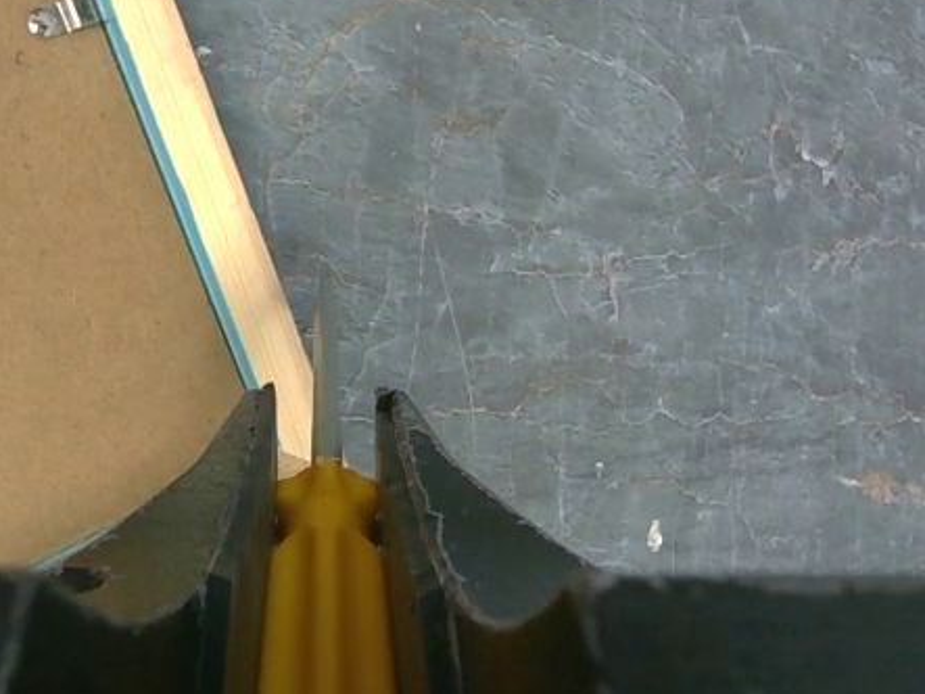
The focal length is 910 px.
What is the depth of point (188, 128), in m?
0.213
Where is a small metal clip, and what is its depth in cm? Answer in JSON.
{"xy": [69, 13], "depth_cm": 20.8}
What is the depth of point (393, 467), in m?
0.108
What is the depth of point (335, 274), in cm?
24.6
